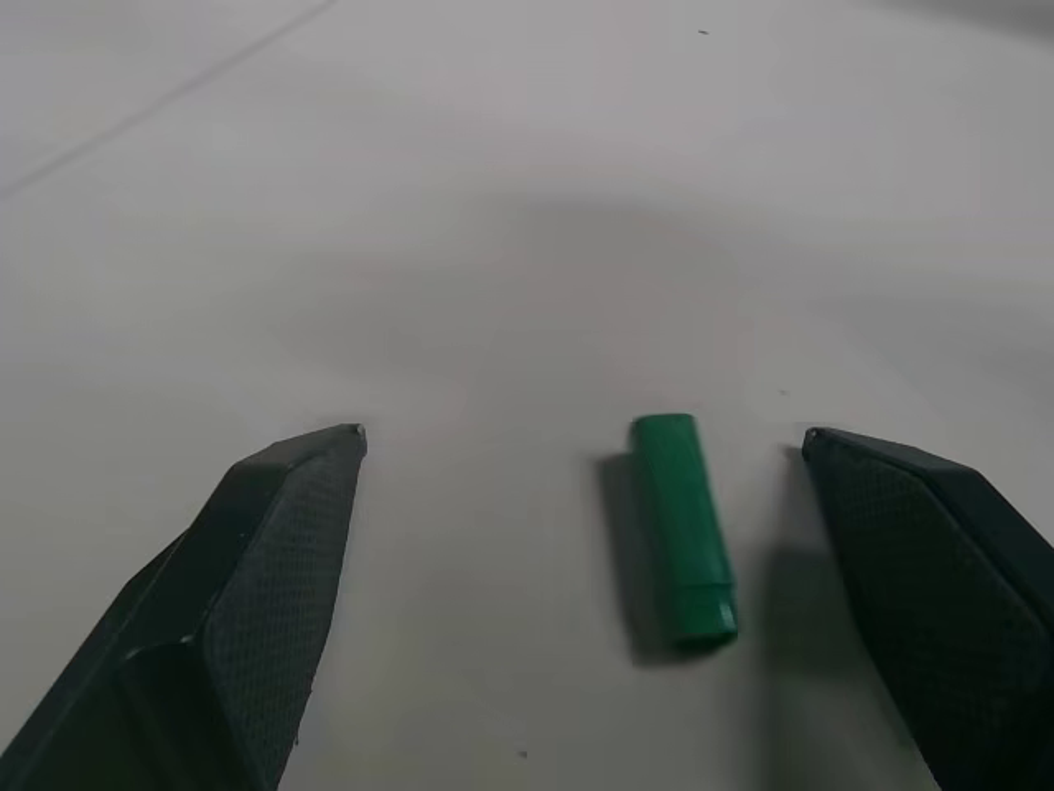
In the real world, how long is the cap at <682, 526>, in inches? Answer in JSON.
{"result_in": 1.3}
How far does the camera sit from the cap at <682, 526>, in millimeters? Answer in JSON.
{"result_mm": 88}
